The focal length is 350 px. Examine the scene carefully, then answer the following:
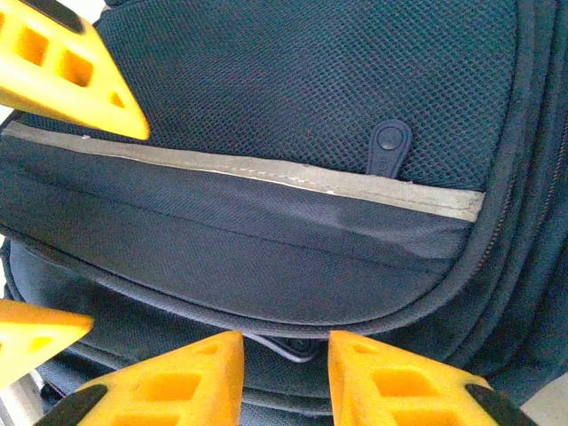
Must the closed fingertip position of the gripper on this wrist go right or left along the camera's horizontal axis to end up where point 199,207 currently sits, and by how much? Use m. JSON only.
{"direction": "left", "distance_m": 0.032}

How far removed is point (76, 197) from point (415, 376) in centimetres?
15.3

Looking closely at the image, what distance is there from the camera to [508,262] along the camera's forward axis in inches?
4.49

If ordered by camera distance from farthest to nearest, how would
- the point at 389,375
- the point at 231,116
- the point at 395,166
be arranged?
the point at 231,116, the point at 395,166, the point at 389,375

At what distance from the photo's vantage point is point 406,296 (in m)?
0.105

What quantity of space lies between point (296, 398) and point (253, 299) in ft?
0.131

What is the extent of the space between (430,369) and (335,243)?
0.053 m

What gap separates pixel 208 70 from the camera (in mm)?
150

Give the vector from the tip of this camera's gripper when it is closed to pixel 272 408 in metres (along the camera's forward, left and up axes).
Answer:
(0.035, 0.005, -0.036)

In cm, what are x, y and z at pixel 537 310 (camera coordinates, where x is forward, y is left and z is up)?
(11.6, -8.5, -3.1)

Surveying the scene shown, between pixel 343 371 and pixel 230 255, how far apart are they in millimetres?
64

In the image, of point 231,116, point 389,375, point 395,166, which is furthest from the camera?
point 231,116

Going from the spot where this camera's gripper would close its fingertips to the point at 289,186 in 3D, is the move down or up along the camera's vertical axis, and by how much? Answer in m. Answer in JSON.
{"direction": "up", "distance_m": 0.045}

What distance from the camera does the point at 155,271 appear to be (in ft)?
0.420

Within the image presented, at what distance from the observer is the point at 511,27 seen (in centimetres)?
11.4

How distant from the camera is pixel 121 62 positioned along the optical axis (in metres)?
0.172

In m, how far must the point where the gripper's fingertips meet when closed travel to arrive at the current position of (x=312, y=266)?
0.032

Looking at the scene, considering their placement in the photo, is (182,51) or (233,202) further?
(182,51)

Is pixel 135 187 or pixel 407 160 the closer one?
pixel 407 160

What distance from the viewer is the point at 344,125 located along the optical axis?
120mm

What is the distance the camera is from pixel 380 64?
122 mm

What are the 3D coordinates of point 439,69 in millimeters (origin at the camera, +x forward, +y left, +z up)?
(115, -52, 49)

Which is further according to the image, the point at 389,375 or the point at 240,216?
the point at 240,216

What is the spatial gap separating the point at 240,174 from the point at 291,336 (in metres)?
0.057

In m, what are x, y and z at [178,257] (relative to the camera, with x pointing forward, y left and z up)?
(0.129, 0.039, -0.015)

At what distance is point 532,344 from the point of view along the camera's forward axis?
0.379 ft

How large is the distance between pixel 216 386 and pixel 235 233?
70mm
